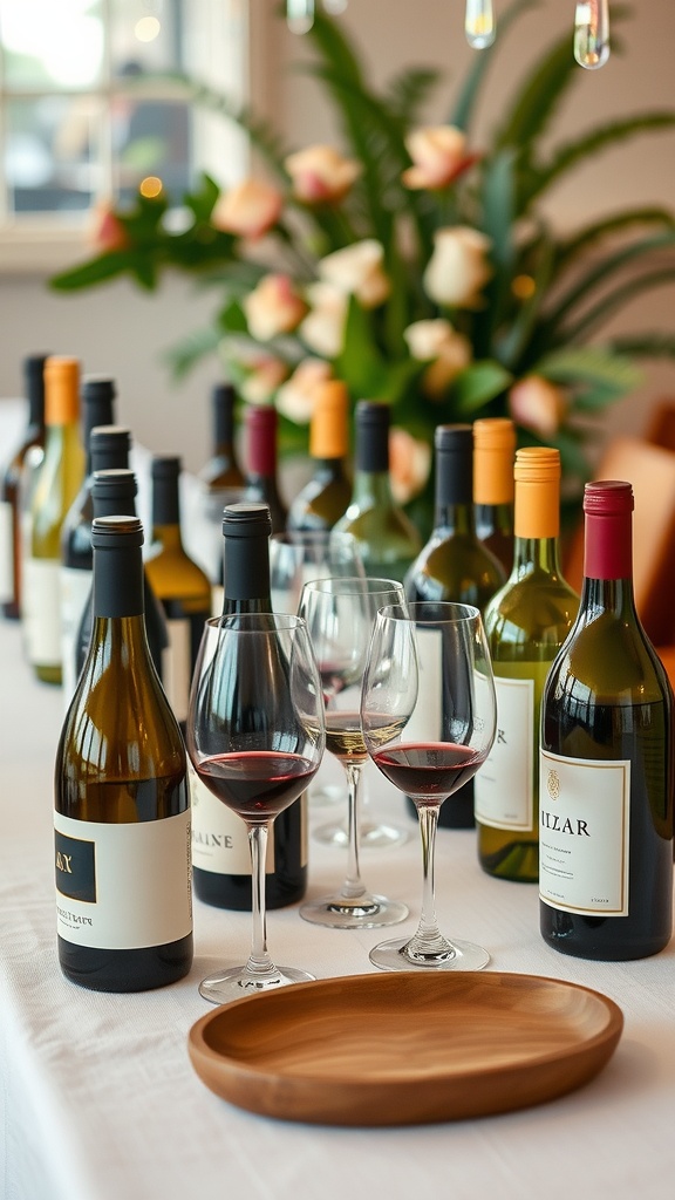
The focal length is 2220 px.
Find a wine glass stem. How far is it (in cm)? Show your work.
Location: (258, 900)
Endpoints: (258, 825), (259, 975)
Size in the image = √((259 − 258)² + (975 − 825)²) = 150 px
True size ≈ 9.2 cm
Depth = focal length × true size ÷ size in the image = 2220 × 9.2 ÷ 150 = 136.2 cm
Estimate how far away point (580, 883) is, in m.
1.39
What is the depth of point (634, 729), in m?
1.39
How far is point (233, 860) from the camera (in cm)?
148.7
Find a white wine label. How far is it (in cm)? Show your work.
Location: (584, 834)
Endpoints: (580, 758), (588, 915)
Size in the image = √((588 − 580)² + (915 − 758)²) = 157 px
True size ≈ 9.8 cm
Depth = focal length × true size ÷ size in the image = 2220 × 9.8 ÷ 157 = 138.6 cm
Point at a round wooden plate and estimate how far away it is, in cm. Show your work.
Location: (404, 1047)
Endpoints: (192, 1057), (618, 1036)
Size in the image = √((618 − 192)² + (1057 − 1036)²) = 427 px
True size ≈ 24.2 cm
Depth = focal length × true size ÷ size in the image = 2220 × 24.2 ÷ 427 = 125.8 cm
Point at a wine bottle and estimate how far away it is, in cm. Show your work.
Location: (608, 761)
Endpoints: (605, 959), (608, 484)
Size in the image = √((608 − 605)² + (959 − 484)²) = 475 px
True size ≈ 29.9 cm
Depth = focal length × true size ÷ size in the image = 2220 × 29.9 ÷ 475 = 139.7 cm
